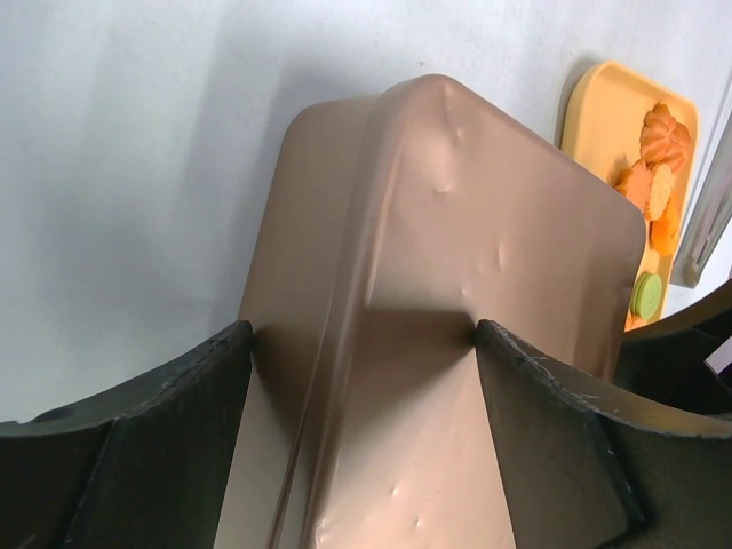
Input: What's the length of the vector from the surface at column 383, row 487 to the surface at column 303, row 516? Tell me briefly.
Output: Roughly 2.7 cm in a straight line.
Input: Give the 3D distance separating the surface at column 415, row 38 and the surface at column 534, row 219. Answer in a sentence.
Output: My estimate is 9.3 cm.
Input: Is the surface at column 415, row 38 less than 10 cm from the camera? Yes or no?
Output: no
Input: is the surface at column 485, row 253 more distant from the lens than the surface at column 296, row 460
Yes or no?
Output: yes
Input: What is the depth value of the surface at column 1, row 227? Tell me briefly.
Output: About 11.2 cm from the camera.
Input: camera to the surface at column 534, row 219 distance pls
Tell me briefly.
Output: Depth: 15.9 cm.
